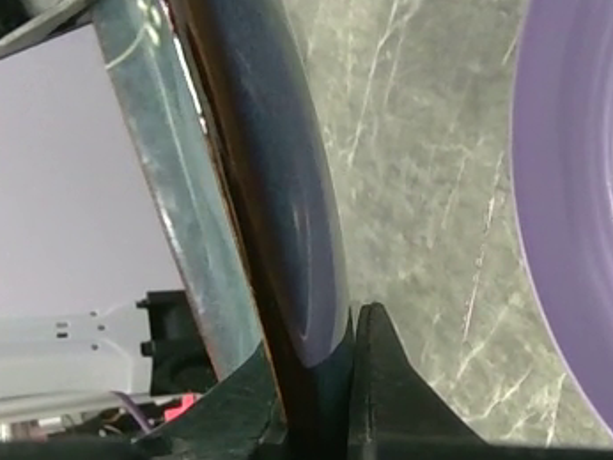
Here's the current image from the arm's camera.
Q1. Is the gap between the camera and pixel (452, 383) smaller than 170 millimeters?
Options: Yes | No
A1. No

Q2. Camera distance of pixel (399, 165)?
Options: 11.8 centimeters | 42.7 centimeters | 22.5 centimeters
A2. 42.7 centimeters

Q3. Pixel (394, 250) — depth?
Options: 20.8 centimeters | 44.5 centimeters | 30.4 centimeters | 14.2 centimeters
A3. 44.5 centimeters

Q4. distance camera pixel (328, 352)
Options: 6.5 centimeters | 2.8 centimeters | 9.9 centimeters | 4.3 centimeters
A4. 9.9 centimeters

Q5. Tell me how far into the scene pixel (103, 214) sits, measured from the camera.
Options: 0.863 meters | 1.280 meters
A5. 0.863 meters

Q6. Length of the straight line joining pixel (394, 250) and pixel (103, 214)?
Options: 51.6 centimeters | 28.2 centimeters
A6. 51.6 centimeters

